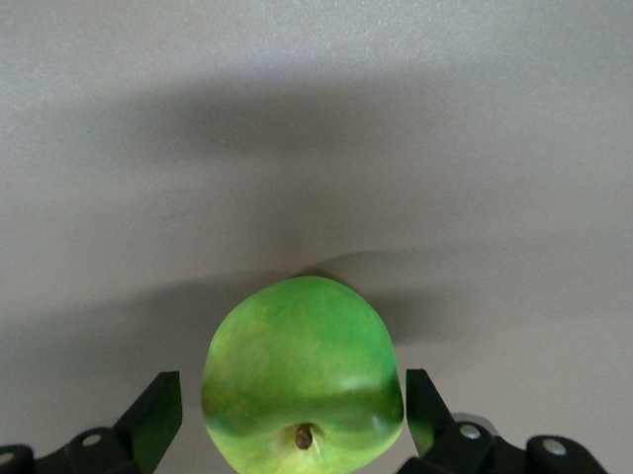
Q1. The spot at pixel <456, 110> — depth? I need it in centimeters. Reply in plain English.
A1. Relative to the camera, the spot at pixel <456, 110> sits at a depth of 14.9cm.

Q2. Give me the range from the camera to the spot at pixel <250, 244>. I need it in centimeters. Reply in plain English.
A2. The depth of the spot at pixel <250, 244> is 17.6cm.

Q3. What is the distance between the camera and the spot at pixel <31, 40>? I need it in centimeters. Reply in plain English.
A3. The camera is separated from the spot at pixel <31, 40> by 14.4cm.

Q4. Distance, the spot at pixel <148, 42> to the spot at pixel <329, 180>? I need it in centimeters. Reply in plain English.
A4. The spot at pixel <329, 180> lies at a distance from the spot at pixel <148, 42> of about 8.7cm.

